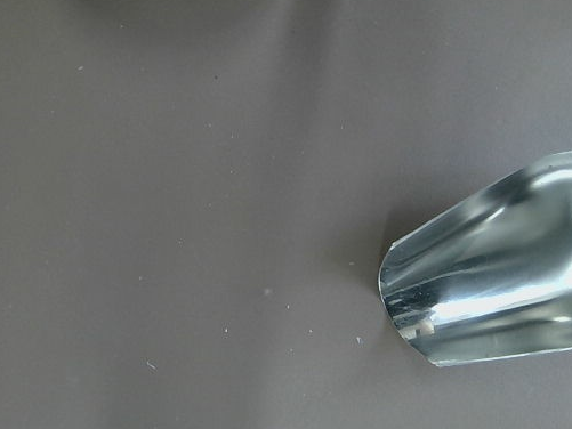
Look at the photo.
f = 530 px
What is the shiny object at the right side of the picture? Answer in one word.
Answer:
Scoop
What's the depth to the surface at <311, 322>? Reply in plain English.
Answer:
Maybe 29.8 centimetres.
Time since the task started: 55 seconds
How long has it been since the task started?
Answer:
55 seconds
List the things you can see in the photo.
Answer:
A shiny, curved metal scoop, a plain grey surface with small light specks, and a dark blurry shape at the top edge.
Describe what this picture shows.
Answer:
A shiny, scoop-shaped piece of metal reaches in over a plain grey surface dotted with small specks.
Which is closest to the camera between the surface at <58, 201> and the shiny metal scoop at <532, 261>? Reply in plain English.
Answer:
It's the shiny metal scoop at <532, 261>.
